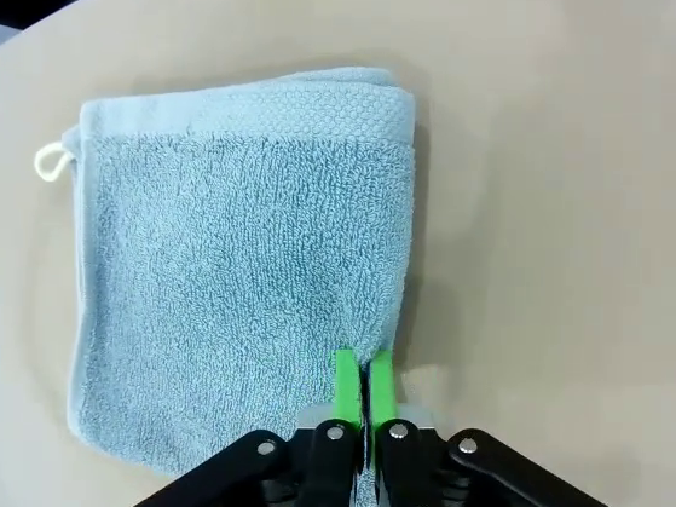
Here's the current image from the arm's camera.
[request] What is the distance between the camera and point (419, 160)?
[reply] around 6.0 inches
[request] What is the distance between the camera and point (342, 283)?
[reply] around 5.7 inches
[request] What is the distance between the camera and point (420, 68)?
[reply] around 5.8 inches
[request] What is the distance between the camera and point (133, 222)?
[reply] around 6.7 inches
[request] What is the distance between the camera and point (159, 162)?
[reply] around 6.3 inches
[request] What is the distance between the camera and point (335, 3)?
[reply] around 6.1 inches
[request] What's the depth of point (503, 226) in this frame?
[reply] around 5.7 inches
